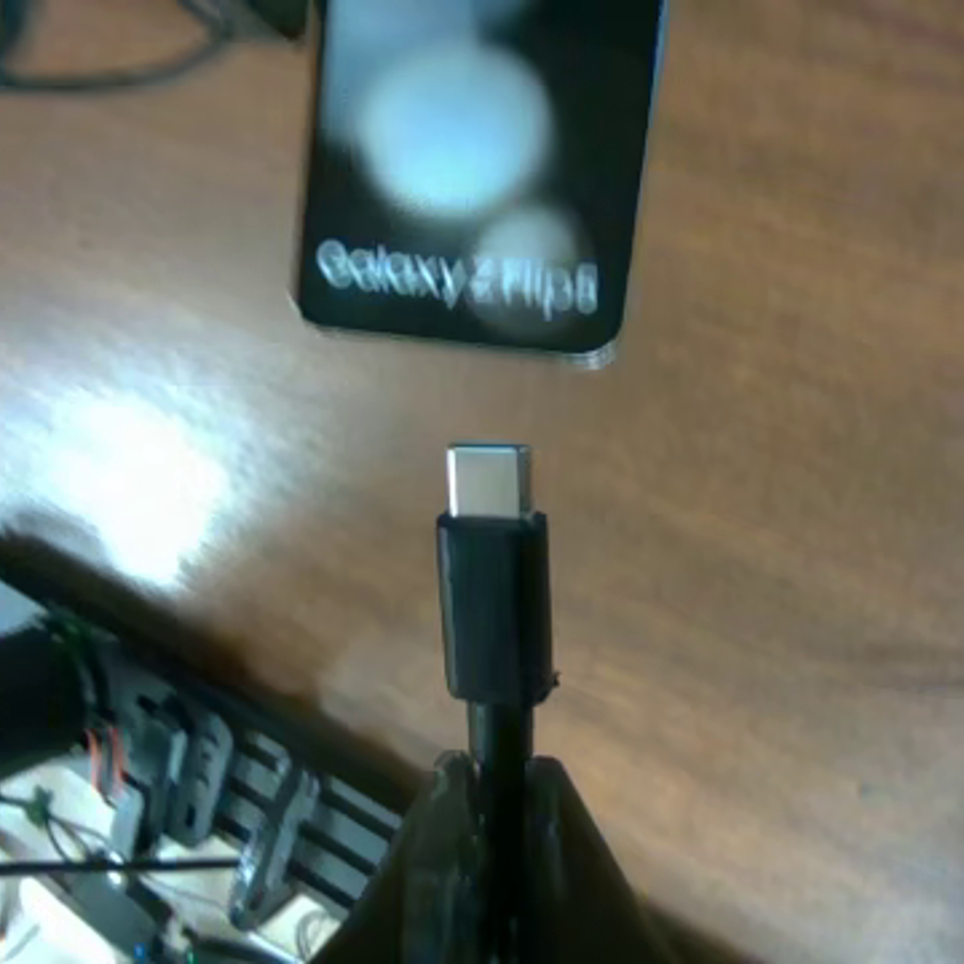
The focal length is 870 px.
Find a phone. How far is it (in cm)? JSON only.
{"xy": [486, 95], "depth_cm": 16.6}
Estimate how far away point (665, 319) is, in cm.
31.0
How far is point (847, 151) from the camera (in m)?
0.282
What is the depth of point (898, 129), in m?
0.276
